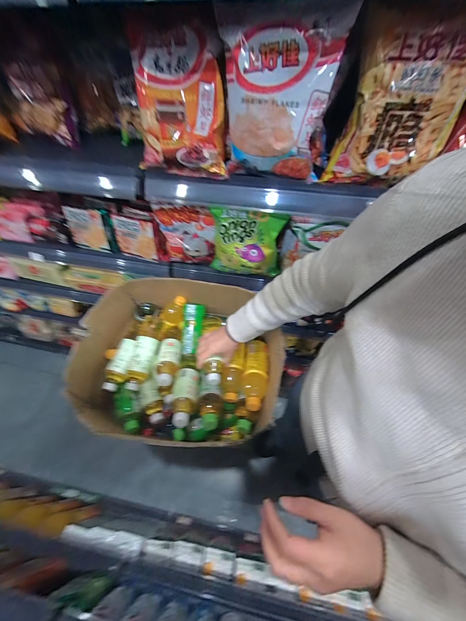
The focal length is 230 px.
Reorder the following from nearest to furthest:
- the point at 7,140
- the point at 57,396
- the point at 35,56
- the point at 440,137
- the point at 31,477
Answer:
1. the point at 440,137
2. the point at 35,56
3. the point at 7,140
4. the point at 31,477
5. the point at 57,396

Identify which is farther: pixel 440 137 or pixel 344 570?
pixel 440 137

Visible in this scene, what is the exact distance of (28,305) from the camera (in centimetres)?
110.5

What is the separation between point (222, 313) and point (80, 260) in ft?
1.550

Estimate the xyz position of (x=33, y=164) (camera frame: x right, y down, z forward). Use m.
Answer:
(-0.417, -0.306, 0.487)

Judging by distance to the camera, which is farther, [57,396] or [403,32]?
[57,396]

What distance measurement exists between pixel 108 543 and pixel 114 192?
0.968m

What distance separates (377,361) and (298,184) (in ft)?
1.109

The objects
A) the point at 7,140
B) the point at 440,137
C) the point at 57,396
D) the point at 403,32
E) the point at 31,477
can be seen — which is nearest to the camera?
the point at 403,32

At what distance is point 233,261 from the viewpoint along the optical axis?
0.564m

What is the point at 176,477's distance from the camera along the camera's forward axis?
1042 mm

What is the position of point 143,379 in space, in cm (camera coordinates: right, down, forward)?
(-25.1, 19.3, 65.2)

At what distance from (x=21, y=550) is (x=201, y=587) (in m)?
0.477

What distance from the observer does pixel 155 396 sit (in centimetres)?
64.5

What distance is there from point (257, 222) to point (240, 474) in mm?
1137

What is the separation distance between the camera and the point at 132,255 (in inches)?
27.08

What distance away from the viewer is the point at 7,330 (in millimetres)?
1383

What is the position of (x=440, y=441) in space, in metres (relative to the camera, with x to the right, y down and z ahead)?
(0.176, 0.111, 0.197)

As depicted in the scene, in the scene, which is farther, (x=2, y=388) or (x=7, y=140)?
(x=2, y=388)

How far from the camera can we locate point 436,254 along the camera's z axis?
0.194 meters

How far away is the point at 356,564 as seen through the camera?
0.230 meters

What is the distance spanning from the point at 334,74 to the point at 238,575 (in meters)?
1.196

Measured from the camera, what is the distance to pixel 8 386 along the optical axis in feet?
4.471
